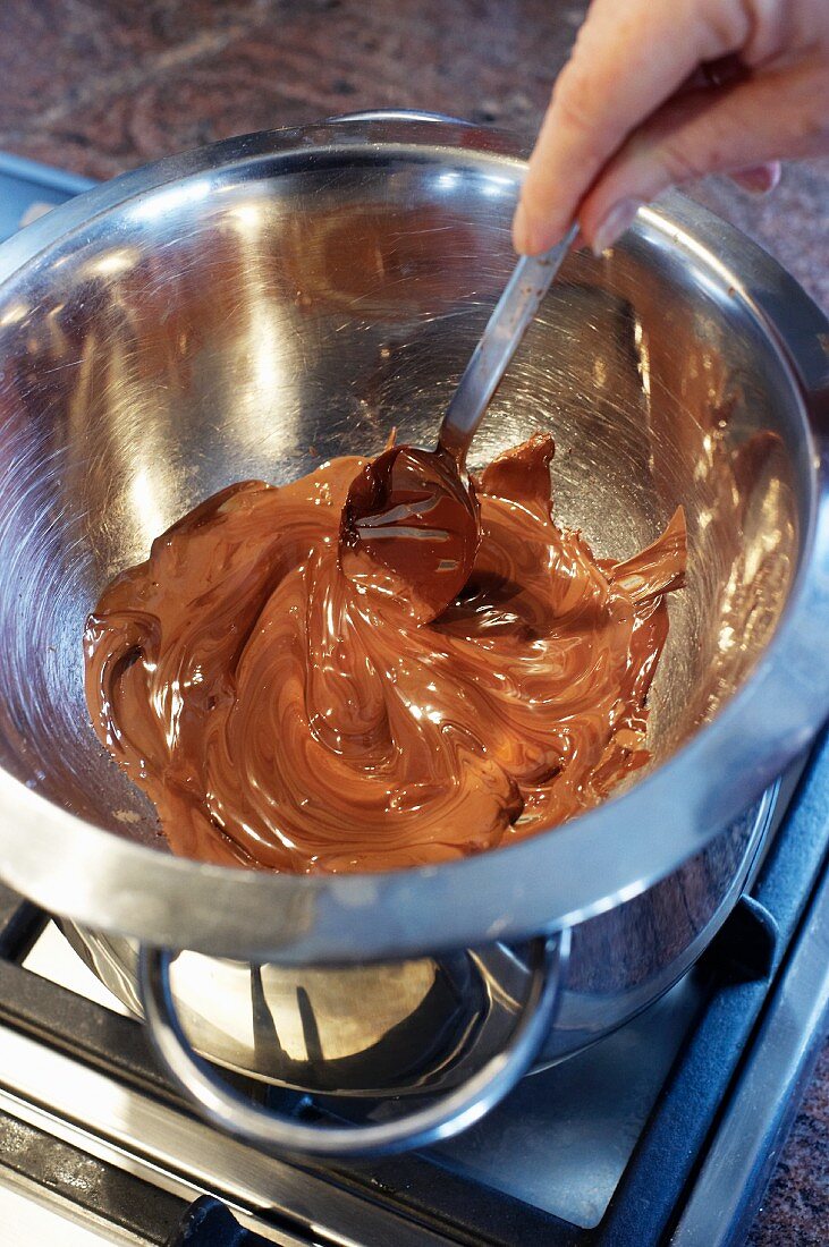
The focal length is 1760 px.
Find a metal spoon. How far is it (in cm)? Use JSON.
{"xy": [430, 484], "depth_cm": 45.4}
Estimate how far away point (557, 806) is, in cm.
42.5
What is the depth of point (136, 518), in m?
0.466
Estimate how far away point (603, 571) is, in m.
0.463
